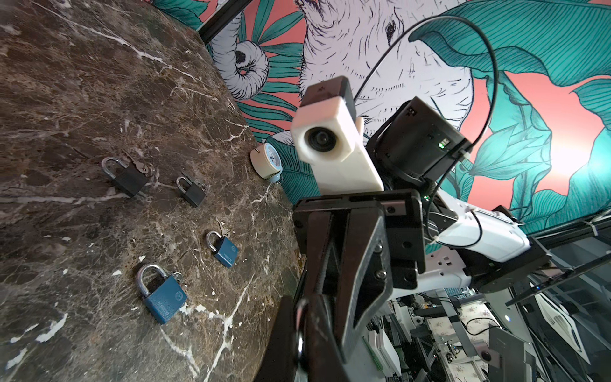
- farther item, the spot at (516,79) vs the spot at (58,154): The spot at (516,79)
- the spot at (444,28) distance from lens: 55.8 centimetres
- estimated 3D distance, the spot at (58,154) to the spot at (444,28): 79.7 centimetres
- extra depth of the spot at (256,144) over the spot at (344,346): 56.5 centimetres
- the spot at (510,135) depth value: 58.2 centimetres
